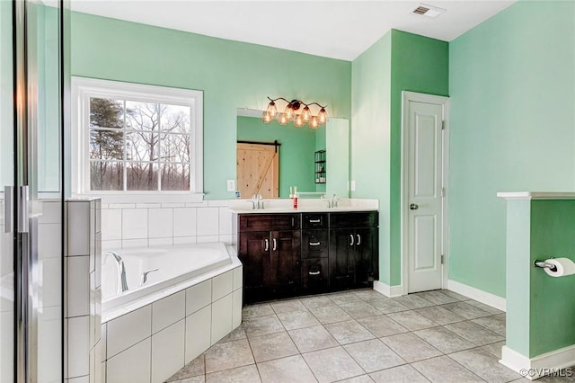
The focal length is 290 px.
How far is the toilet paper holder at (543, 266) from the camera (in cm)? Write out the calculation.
Endpoints: (533, 262), (556, 268)
Real size ≈ 13.3 cm
Size in the image = √((556 - 533)² + (268 - 262)²) = 24 px
Depth = focal length · real size / size in the image = 290 · 13.3 / 24 = 160.7 cm
